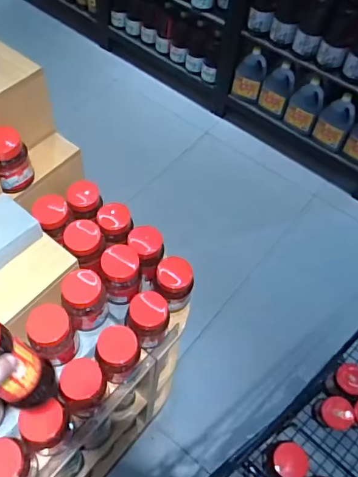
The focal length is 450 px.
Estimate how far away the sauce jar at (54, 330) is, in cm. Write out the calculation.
Opposite edges: (53, 303), (54, 363)
Actual size: about 11.1 cm
Size in pixels = sqrt((54 - 53)^2 + (363 - 303)^2) = 60 px
Depth = focal length * actual size / size in pixels = 450 * 11.1 / 60 = 83.2 cm
